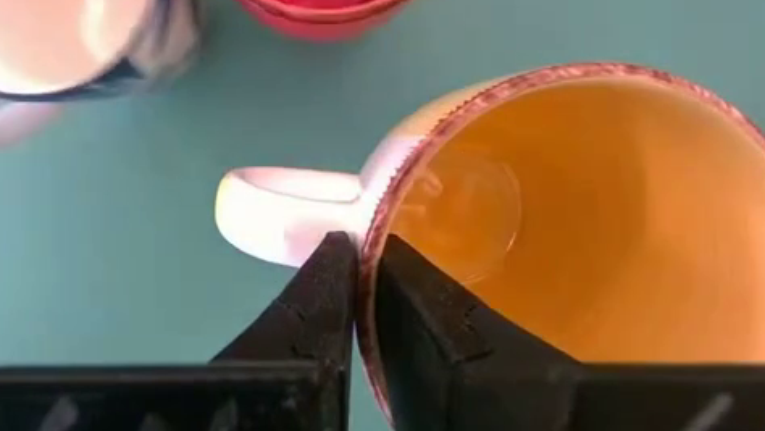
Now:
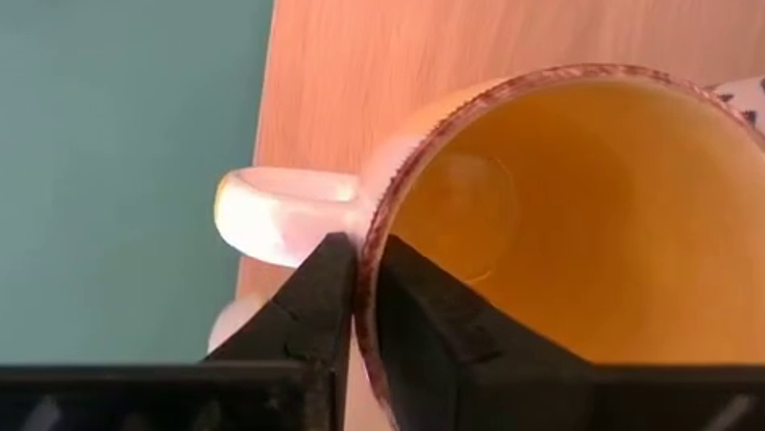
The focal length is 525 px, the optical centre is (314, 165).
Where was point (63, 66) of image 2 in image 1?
[252, 309]
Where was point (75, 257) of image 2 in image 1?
out of view
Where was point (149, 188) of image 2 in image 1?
out of view
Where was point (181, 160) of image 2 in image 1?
out of view
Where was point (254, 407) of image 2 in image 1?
on the gripper
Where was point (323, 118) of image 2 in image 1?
out of view
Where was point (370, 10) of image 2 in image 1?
out of view
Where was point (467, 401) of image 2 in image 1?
on the gripper
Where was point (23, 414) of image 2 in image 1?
on the gripper
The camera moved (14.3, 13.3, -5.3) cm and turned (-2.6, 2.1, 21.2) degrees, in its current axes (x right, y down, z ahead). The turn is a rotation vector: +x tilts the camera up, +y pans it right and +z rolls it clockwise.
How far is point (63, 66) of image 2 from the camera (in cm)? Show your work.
In image 1: (252, 309)
Lens distortion: small
With the camera's turn undone = (252, 309) rotated by (2.6, -2.1, -21.2) degrees = (285, 301)
Parallax in y = 301 - 66 = 235 px
Pixels from centre = 301 - 165 = 136 px
Depth = (focal length * move down - pixels from centre * move ahead) / parallax = (525 * 13.3 - 136 * (-5.3)) / 235 = (6982.5 - (-720.8)) / 235 = 7703.3 / 235 = 32.8 cm
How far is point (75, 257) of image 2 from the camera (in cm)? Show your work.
In image 1: out of view, so can't triangulate
Depth: about 34.2 cm
